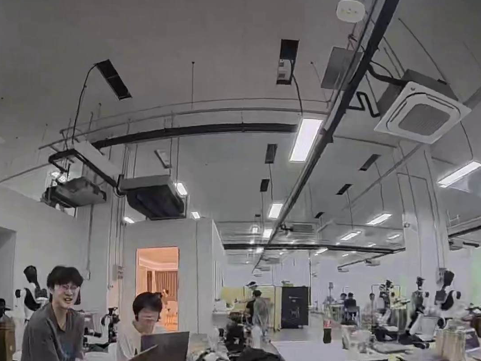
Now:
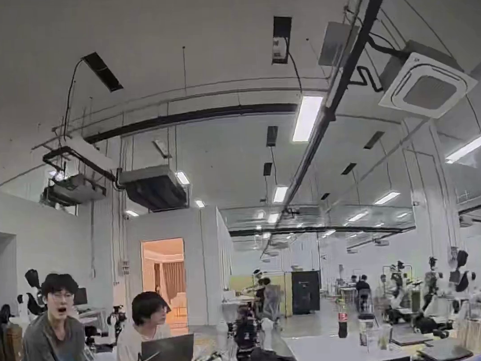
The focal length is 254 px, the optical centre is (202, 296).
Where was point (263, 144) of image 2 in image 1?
[262, 162]
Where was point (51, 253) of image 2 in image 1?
[49, 252]
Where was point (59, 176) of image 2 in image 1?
[62, 177]
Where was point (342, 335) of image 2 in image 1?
[326, 341]
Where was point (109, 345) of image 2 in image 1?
[101, 344]
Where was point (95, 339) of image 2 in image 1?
[88, 339]
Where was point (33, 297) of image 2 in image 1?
[30, 292]
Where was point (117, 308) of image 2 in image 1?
[111, 310]
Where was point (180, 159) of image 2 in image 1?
[181, 171]
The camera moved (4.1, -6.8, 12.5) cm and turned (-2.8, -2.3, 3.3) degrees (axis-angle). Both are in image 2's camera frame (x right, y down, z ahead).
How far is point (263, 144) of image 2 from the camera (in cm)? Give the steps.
Match in image 1: (262, 162)
Lens distortion: too large to triangulate
Depth by eye: about 639.2 cm
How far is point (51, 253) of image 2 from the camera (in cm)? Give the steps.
Match in image 1: (49, 252)
Lens distortion: too large to triangulate
Depth by eye: about 465.6 cm
